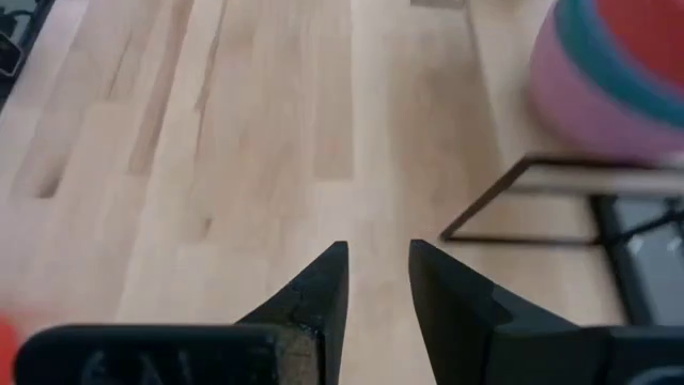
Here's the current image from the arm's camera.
- If this image were displayed normally, would the pink bowl at (609, 129) show up on the left or right half?
= right
- Would a gripper entering from the left border of the photo reach the pink bowl at (609, 129) sooner than one entering from the right border?
= no
- Would the horizontal pixel coordinate of the centre be larger than that of the red bowl at (644, 21)?
= no
